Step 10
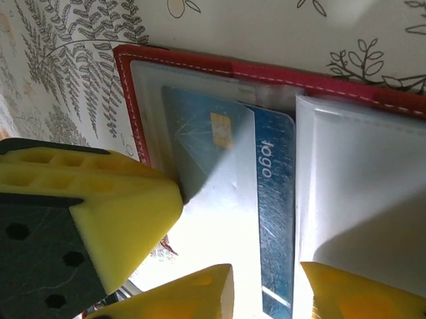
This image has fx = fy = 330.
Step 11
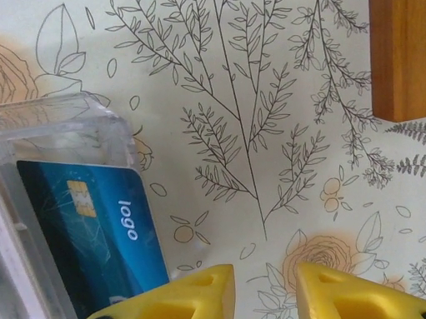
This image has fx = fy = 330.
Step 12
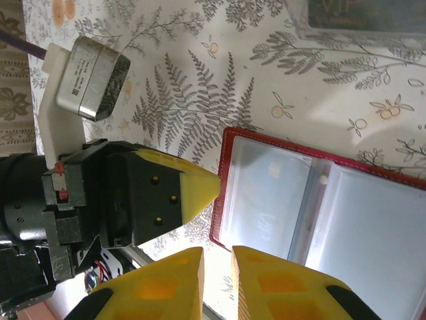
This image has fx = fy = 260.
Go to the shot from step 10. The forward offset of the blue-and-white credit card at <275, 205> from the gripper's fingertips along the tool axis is 17 mm.
